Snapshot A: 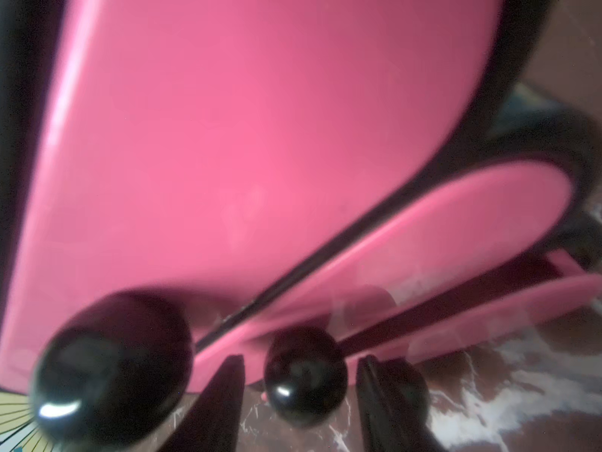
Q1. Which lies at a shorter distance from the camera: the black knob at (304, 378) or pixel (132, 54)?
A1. pixel (132, 54)

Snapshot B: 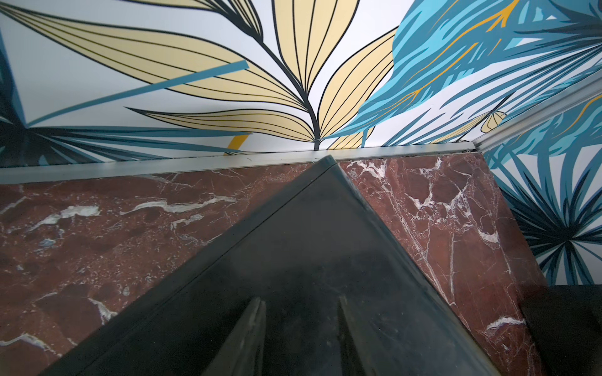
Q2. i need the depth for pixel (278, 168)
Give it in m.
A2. 0.343

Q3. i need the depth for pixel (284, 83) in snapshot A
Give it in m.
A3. 0.037

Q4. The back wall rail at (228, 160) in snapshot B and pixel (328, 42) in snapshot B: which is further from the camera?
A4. back wall rail at (228, 160) in snapshot B

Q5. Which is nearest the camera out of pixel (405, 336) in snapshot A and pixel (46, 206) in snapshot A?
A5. pixel (46, 206) in snapshot A

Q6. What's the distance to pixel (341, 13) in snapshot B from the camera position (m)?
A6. 0.191

